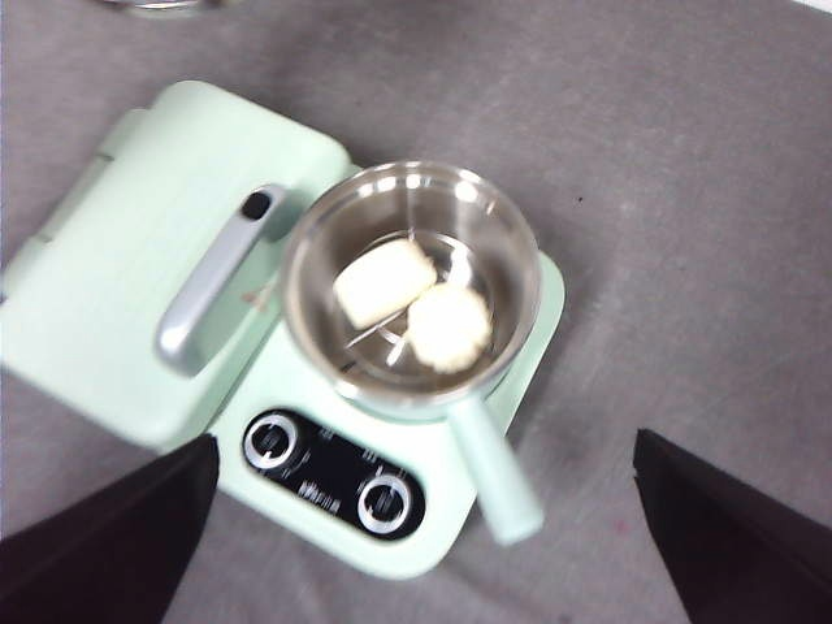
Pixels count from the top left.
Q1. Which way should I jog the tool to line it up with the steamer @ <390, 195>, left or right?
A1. left

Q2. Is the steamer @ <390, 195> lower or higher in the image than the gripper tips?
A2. higher

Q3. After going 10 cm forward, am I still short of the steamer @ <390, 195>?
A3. yes

